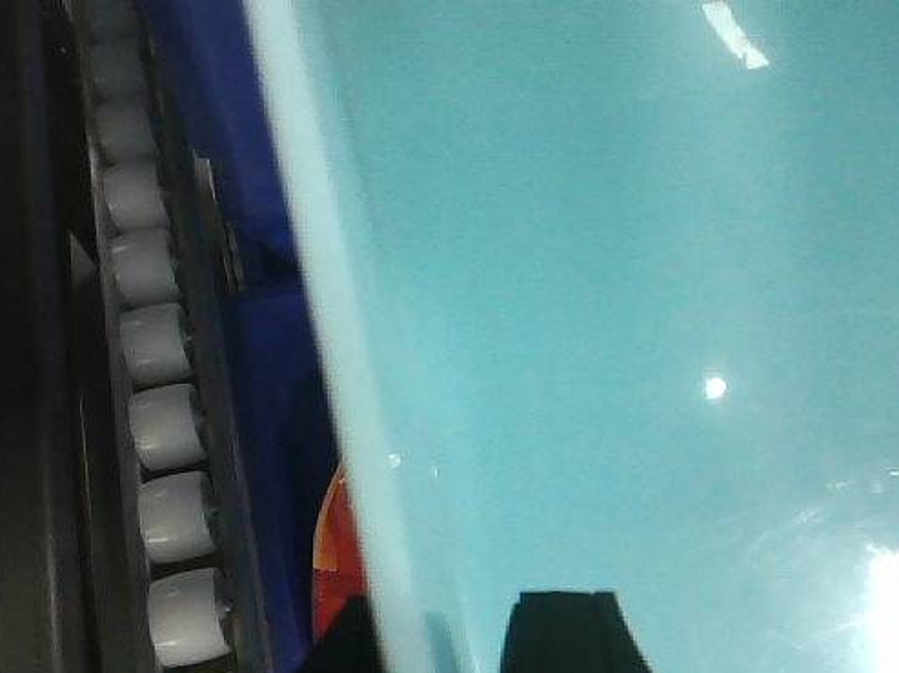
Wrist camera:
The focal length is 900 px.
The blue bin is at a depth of 19cm.
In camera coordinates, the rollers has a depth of 34cm.
